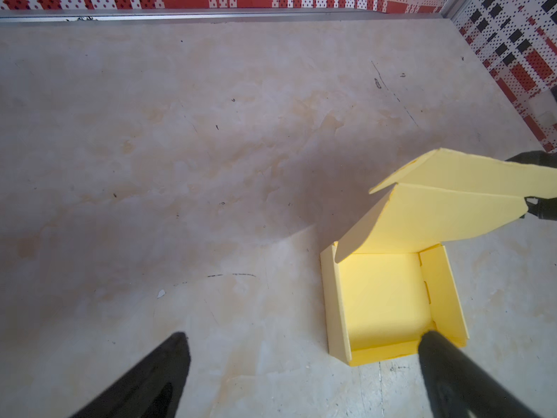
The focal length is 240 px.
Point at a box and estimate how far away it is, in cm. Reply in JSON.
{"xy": [454, 195], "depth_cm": 18.4}
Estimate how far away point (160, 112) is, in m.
0.281
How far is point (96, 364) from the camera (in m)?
0.192
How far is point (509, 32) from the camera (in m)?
0.586
